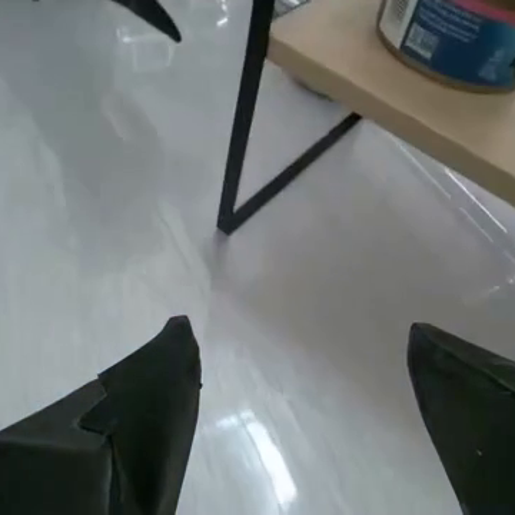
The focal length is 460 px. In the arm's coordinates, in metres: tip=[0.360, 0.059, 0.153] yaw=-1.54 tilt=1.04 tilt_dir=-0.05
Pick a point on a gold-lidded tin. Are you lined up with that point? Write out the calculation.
Gold-lidded tin: at (475, 42)
Going straight down, the gripper lands at: (244, 491)
Offset right in the image: about 0.074 m
Offset up in the image: about 0.134 m
Image right, in the arm's axes = (cos(yaw), sin(yaw)) = (cos(-1.54), sin(-1.54)) = (0.031, -1.000)
Image up, in the arm's axes = (-sin(yaw), cos(yaw)) = (1.000, 0.031)
Move = offset right * image right + offset up * image up = 0.074 * (0.031, -1.000) + 0.134 * (1.000, 0.031) = (0.136, -0.070) m
New position = tip + move = (0.360, 0.059) + (0.136, -0.070) = (0.496, -0.011) m
Distance to move = sqrt(0.136^2 + (-0.070)^2) = 0.153 m
Lined up (within 0.02 m)? 0.153 >= 0.02, so no
